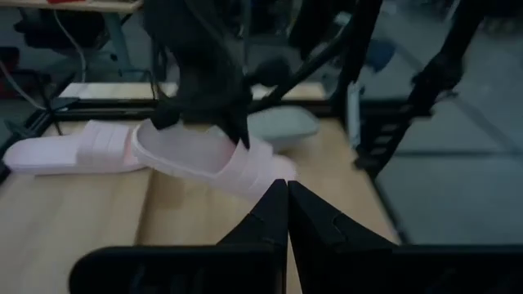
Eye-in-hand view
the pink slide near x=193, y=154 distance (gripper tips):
0.274 m.
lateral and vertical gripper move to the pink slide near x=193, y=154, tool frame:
Left: 0.107 m, then down: 0.075 m.
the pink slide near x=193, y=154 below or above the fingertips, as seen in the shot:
Above.
